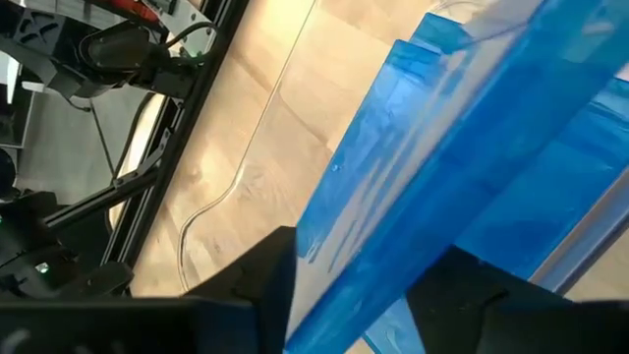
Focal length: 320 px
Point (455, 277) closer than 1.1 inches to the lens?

no

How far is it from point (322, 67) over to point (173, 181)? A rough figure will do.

about 11 inches

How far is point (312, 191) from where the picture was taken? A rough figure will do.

about 11 inches

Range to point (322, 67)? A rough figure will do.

about 11 inches

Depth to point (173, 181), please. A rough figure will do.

about 17 inches

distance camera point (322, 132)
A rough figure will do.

about 11 inches

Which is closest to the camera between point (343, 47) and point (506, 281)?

point (506, 281)

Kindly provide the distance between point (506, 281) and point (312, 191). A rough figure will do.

about 9 inches

